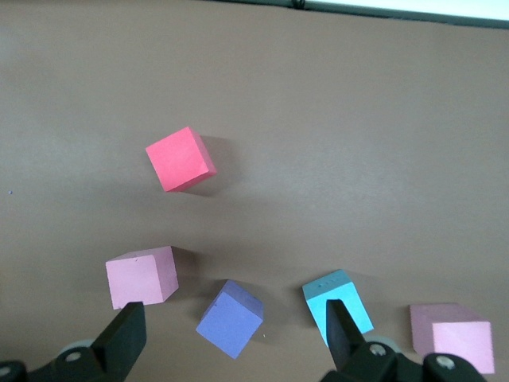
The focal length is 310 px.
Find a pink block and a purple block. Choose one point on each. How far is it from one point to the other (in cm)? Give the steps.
Pink block: at (141, 276), depth ≈ 36.8 cm
Purple block: at (232, 318), depth ≈ 36.2 cm
Offset across the image ≈ 11.9 cm
Depth offset = 36.8 − 36.2 = 0.6 cm
Distance = √(offset across the image² + depth offset²) = √(11.9² + 0.6²) = 11.9 cm
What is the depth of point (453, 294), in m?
0.405
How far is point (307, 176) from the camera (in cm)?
41.7
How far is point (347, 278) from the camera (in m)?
0.372
